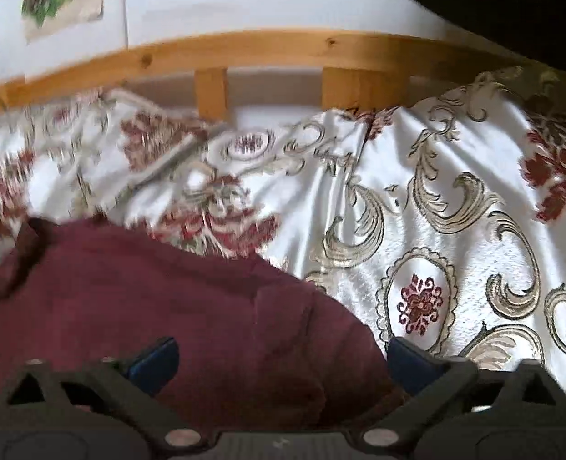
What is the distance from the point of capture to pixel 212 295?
240 millimetres

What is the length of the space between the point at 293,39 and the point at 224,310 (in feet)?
1.245

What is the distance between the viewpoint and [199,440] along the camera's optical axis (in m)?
0.052

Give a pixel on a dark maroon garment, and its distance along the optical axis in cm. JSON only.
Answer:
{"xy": [170, 301], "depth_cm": 24.1}

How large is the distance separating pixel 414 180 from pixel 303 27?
33.9 cm

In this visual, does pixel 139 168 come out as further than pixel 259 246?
Yes

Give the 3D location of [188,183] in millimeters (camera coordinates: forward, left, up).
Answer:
(362, 104, 53)

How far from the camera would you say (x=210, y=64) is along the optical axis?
46.1 cm

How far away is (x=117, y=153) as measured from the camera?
457mm

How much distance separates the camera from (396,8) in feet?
1.361

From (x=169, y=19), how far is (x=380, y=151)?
45.2cm

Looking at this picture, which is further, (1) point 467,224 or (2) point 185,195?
(2) point 185,195

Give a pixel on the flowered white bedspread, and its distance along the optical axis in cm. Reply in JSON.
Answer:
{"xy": [461, 225], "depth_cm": 22.7}

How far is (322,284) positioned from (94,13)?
0.673 m

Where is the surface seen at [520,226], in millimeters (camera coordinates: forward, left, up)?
(201, -172, 6)

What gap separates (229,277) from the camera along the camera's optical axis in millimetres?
249

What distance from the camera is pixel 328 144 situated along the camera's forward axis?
1.189 feet

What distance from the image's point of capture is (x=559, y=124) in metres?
0.229

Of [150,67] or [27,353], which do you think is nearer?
[27,353]
